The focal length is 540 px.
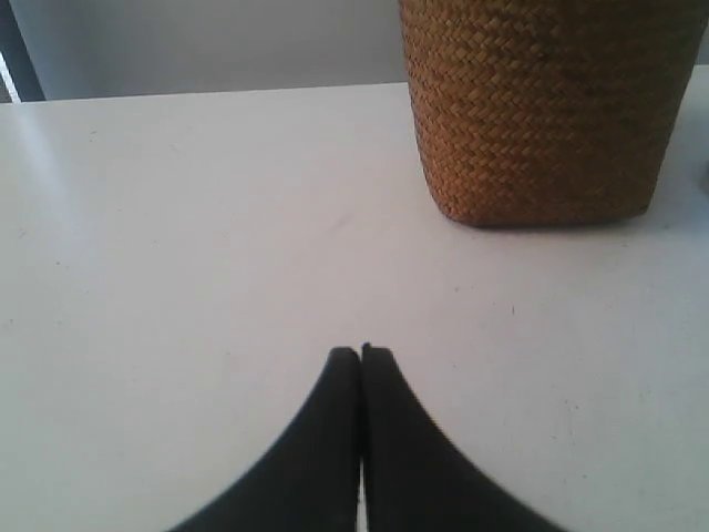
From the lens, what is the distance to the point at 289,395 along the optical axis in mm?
315

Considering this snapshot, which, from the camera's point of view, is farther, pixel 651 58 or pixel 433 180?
pixel 433 180

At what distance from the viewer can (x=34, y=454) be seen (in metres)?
0.291

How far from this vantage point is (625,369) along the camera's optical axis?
324mm

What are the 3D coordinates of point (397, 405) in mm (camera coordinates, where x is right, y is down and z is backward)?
(7, 27, -90)

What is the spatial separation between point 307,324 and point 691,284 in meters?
0.268

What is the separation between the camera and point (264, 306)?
377 millimetres

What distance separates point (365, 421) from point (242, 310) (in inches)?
11.51

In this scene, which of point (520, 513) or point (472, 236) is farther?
point (472, 236)

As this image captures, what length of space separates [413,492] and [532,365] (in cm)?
28.4

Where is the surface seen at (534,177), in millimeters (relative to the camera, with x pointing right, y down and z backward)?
(132, -46, -398)

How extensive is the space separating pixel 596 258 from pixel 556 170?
76 mm

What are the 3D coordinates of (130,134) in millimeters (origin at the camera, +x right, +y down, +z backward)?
(-250, -120, -618)

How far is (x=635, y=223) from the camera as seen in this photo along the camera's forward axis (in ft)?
1.471

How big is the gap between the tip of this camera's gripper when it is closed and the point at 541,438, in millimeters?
207

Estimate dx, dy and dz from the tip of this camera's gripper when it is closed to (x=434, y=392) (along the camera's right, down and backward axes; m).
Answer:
(0.045, 0.055, -0.193)

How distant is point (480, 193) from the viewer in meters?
0.412

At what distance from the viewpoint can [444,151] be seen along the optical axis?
409 mm

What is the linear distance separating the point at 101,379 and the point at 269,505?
0.306 meters

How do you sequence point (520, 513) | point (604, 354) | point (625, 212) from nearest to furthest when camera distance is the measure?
point (520, 513), point (604, 354), point (625, 212)

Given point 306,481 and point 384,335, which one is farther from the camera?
point 384,335

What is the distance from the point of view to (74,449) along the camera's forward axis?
0.960 ft

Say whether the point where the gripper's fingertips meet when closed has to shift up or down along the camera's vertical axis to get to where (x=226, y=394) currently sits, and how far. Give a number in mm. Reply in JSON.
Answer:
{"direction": "down", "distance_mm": 57}

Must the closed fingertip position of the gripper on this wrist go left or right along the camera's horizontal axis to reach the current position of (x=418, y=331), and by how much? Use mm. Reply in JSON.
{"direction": "right", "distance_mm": 41}

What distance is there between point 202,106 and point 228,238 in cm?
30.6

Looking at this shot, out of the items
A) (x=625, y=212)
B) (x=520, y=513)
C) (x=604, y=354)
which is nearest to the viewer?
(x=520, y=513)

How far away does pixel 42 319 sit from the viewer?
373 millimetres
